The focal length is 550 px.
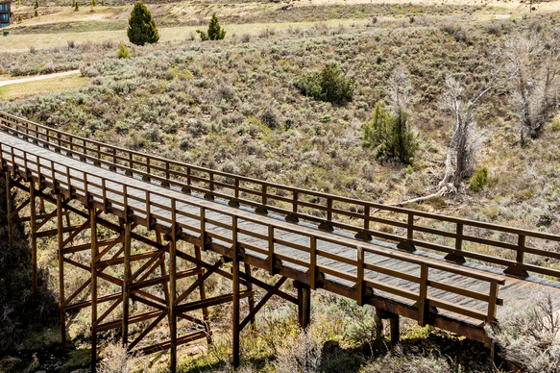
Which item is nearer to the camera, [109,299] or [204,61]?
[109,299]

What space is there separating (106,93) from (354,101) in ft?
53.9

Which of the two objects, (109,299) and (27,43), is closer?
(109,299)

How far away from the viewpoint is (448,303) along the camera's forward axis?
30.1 feet

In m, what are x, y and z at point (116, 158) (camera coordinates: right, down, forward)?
(-6.11, -1.06, 19.91)

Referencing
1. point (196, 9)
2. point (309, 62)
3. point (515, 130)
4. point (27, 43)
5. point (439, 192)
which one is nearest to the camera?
point (439, 192)

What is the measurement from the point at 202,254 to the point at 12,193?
8.97 meters

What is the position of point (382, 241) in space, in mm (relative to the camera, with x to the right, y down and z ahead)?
(2499, 1370, 14062)

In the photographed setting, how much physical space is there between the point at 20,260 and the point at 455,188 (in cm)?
2063

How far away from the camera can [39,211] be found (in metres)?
24.2

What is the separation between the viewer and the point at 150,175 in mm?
18710

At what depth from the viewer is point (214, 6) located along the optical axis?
76.5 metres

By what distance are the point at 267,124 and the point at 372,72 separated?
36.9 feet

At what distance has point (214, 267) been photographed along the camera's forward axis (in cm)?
1343

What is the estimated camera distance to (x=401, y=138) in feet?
103

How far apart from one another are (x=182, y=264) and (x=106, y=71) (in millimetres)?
21467

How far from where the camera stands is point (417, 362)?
8.77 m

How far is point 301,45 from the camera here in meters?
43.6

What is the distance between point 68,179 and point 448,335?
1145 cm

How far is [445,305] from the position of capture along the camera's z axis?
8.91m

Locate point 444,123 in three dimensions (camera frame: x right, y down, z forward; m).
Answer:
(10.19, -3.97, 36.23)

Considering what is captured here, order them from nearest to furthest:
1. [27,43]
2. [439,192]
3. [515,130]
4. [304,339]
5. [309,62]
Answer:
[304,339], [439,192], [515,130], [309,62], [27,43]
